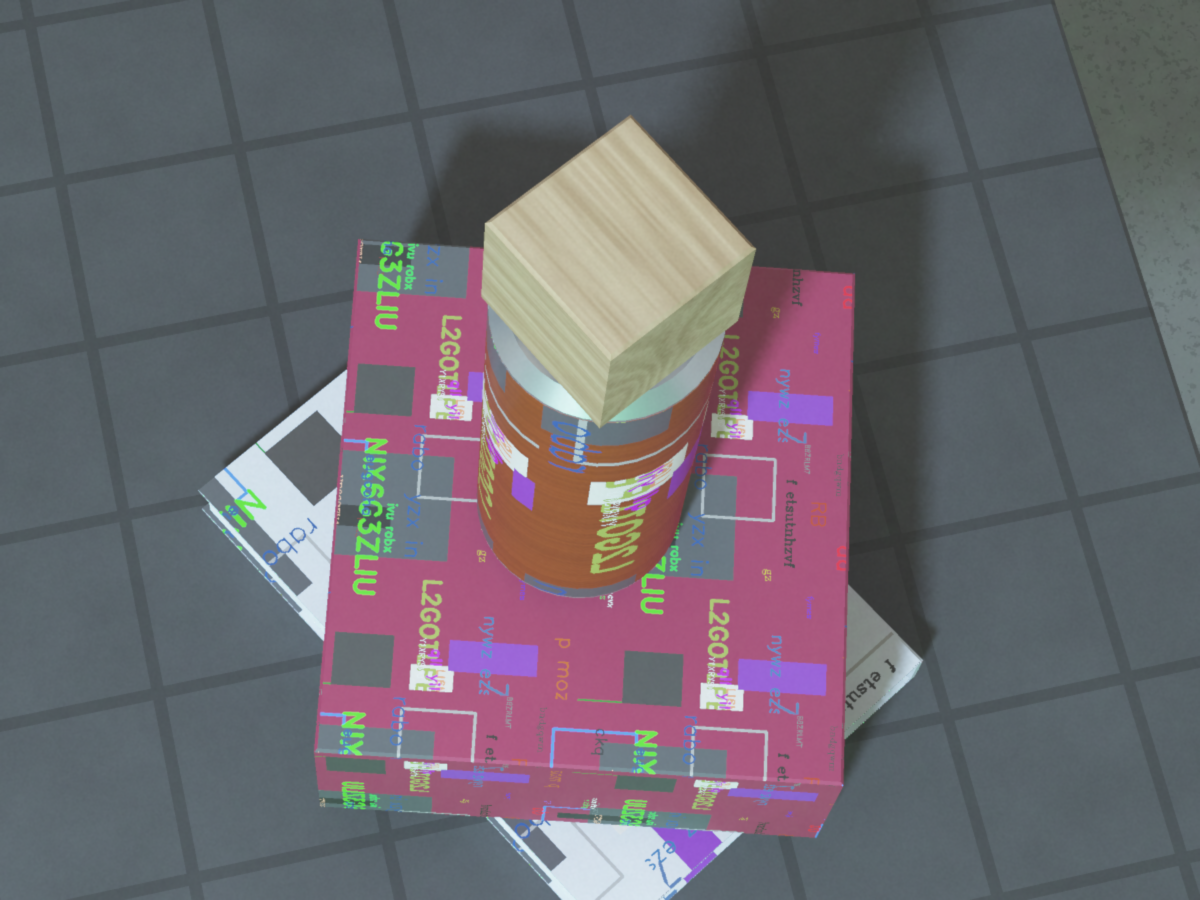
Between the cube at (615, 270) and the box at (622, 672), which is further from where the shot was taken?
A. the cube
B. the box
B
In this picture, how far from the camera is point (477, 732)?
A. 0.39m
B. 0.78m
B
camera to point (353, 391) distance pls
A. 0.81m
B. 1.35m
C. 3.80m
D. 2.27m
A
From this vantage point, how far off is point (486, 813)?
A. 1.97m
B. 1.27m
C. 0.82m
C
